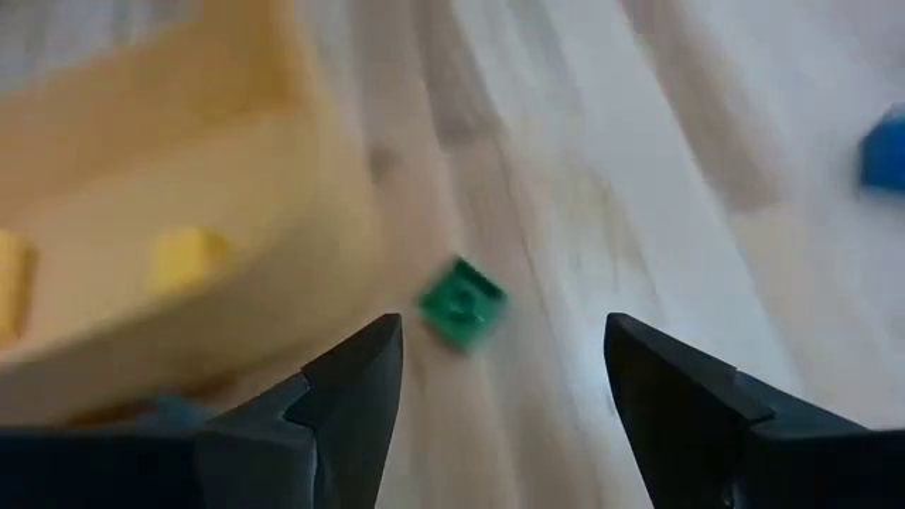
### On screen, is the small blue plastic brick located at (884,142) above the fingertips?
Yes.

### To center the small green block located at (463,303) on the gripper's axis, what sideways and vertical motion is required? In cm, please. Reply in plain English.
The alignment correction needed for the small green block located at (463,303) in the end effector's frame is 1 centimetre left and 4 centimetres down.

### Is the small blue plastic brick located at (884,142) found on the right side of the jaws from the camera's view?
yes

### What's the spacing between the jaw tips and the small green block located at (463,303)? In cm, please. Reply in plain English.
The small green block located at (463,303) is located 12 centimetres from the end effector's fingertips.

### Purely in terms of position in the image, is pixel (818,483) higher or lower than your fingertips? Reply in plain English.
Pixel (818,483) is lower in the image.

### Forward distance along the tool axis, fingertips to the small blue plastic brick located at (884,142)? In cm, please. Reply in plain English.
Along where the gripper points, the separation between its tips and the small blue plastic brick located at (884,142) is 14 centimetres.

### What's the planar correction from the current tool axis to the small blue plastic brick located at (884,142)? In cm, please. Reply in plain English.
The sideways and vertical offset from the gripper's axis to the small blue plastic brick located at (884,142) is 20 centimetres right and 3 centimetres up.

